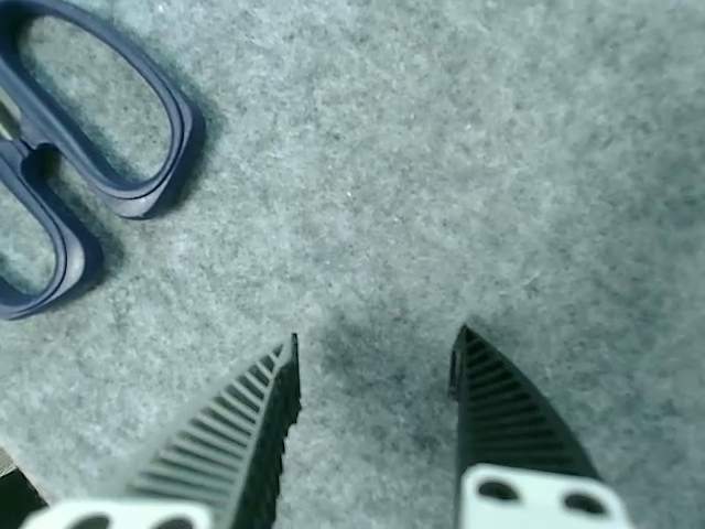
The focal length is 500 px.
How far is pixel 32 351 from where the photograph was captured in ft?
0.44

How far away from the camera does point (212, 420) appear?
0.298 feet

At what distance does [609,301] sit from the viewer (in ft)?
0.38

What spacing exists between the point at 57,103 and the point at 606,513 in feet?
0.48

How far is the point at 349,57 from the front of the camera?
0.12 m

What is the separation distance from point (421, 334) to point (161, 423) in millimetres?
73

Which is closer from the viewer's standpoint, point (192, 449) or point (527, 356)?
point (192, 449)

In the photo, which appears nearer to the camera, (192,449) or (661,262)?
(192,449)

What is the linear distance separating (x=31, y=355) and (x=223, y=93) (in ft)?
0.29

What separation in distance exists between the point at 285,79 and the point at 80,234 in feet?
0.21

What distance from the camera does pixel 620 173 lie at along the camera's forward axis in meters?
0.11

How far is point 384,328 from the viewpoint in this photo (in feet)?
0.40

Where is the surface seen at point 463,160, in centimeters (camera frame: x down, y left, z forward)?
(-2.5, -2.7, 11.7)

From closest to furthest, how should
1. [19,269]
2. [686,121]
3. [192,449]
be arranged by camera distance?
[192,449]
[686,121]
[19,269]

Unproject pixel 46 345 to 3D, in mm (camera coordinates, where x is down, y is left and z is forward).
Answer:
(21, 82, 135)

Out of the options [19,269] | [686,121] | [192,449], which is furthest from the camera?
[19,269]

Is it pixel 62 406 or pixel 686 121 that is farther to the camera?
pixel 62 406

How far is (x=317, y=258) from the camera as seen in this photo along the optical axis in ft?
0.40

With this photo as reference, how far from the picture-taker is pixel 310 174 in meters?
0.12

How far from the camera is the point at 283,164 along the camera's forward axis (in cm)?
12.2

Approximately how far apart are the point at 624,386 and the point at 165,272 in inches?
4.55

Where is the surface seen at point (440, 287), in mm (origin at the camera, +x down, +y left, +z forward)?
(5, -22, 120)

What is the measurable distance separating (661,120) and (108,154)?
0.13m
